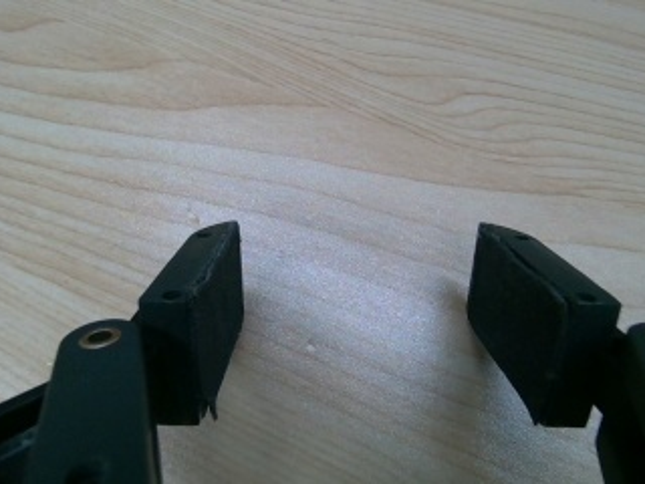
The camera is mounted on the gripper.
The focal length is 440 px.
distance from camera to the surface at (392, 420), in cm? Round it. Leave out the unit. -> 9
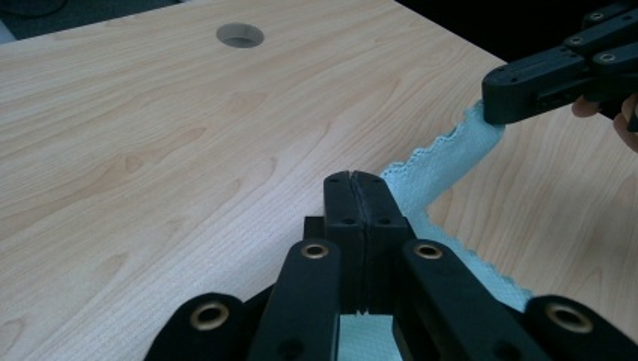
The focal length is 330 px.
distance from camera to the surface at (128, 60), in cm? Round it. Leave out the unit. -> 29
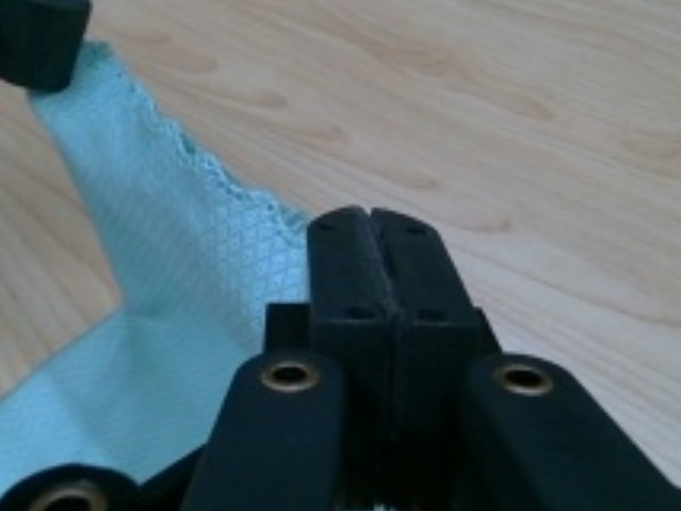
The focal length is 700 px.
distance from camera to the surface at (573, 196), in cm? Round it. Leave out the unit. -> 25
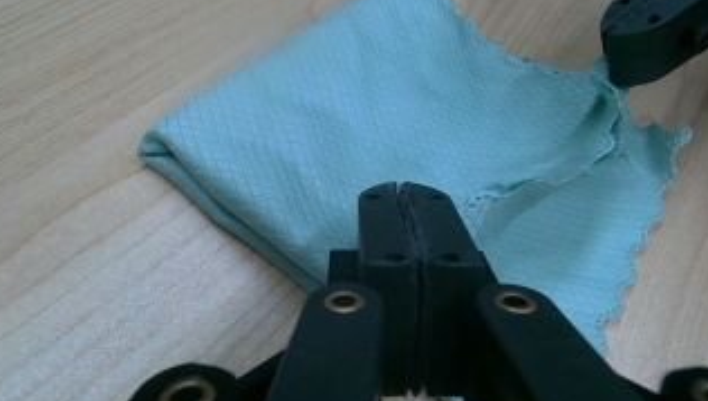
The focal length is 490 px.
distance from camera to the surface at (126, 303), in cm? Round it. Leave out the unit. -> 12
